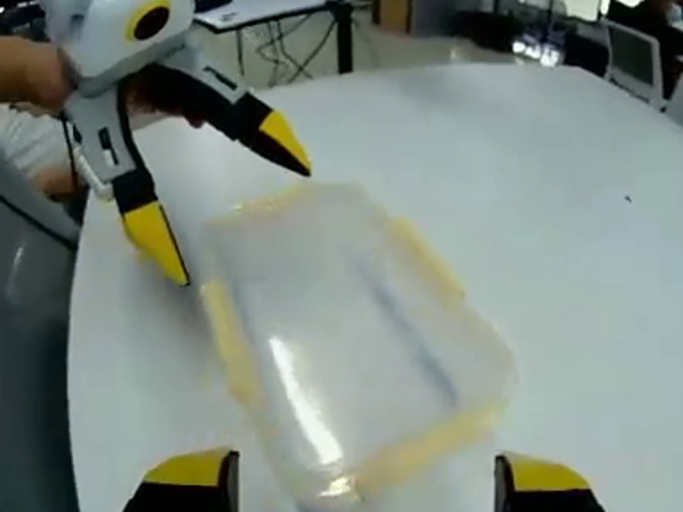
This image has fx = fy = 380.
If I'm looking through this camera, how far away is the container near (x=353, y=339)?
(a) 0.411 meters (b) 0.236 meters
b
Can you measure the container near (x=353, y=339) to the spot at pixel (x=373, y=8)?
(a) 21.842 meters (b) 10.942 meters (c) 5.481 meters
c
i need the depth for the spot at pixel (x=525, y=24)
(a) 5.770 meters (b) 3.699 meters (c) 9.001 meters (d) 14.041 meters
b
